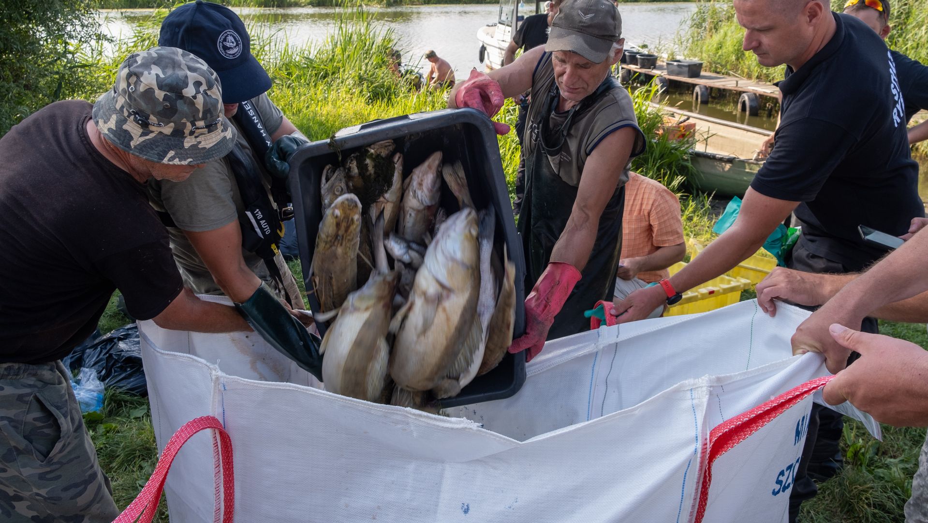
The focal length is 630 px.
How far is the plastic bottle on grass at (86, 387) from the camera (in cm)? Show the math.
Edge pixels: (81, 368), (98, 411)
True size ≈ 21.6 cm
Size in the image = √((98 - 81)² + (411 - 368)²) = 46 px
Depth = focal length × true size / size in the image = 630 × 21.6 / 46 = 295.8 cm
